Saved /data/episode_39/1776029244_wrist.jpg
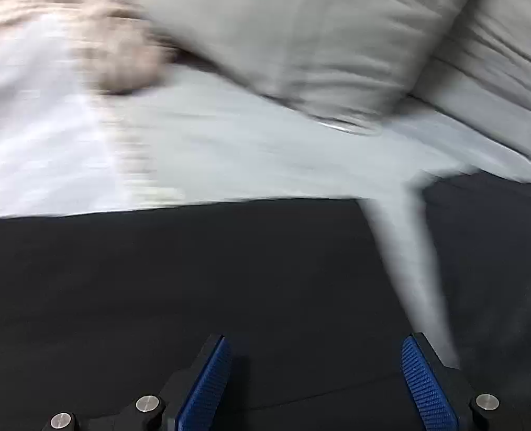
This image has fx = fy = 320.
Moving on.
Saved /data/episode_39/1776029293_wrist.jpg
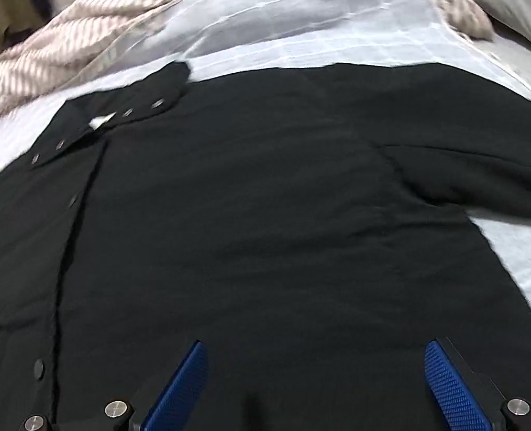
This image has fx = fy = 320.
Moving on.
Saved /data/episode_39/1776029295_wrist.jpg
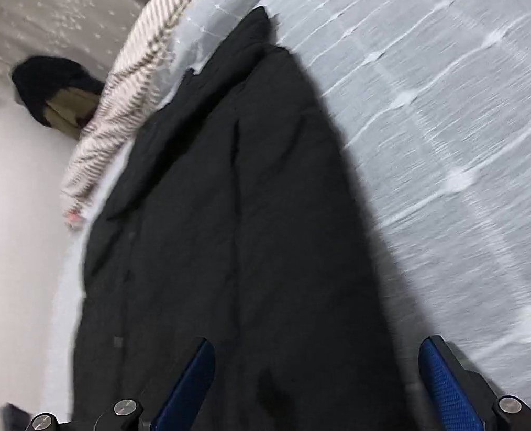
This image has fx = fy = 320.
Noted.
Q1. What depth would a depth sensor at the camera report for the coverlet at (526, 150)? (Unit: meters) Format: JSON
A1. {"answer_m": 0.104}

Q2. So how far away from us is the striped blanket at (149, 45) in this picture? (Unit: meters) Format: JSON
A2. {"answer_m": 0.834}

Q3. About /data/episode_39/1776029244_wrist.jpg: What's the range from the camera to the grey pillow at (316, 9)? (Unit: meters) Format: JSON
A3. {"answer_m": 0.309}

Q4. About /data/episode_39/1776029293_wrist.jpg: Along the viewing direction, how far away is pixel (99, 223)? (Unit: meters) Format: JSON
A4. {"answer_m": 0.255}

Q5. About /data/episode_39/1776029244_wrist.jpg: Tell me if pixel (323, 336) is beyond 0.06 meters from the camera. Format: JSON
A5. {"answer": true}

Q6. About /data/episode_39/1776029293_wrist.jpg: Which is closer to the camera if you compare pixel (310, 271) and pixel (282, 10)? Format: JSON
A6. {"answer": "pixel (310, 271)"}

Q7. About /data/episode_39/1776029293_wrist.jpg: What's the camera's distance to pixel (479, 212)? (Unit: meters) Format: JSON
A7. {"answer_m": 0.197}

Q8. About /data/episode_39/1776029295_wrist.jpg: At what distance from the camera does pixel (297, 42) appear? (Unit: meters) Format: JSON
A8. {"answer_m": 0.346}

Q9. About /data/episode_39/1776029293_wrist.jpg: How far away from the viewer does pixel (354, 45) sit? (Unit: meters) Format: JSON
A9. {"answer_m": 0.445}

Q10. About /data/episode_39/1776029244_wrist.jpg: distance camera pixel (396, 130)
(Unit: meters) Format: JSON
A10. {"answer_m": 0.347}

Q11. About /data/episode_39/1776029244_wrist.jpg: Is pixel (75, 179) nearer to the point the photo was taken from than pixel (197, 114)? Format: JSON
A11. {"answer": true}

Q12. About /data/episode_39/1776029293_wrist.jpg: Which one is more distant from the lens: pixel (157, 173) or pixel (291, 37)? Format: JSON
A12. {"answer": "pixel (291, 37)"}

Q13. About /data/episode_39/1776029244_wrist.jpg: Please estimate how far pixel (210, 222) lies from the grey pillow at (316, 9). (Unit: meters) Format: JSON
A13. {"answer_m": 0.276}

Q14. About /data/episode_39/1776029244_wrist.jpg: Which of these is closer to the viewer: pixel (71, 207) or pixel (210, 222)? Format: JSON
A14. {"answer": "pixel (210, 222)"}

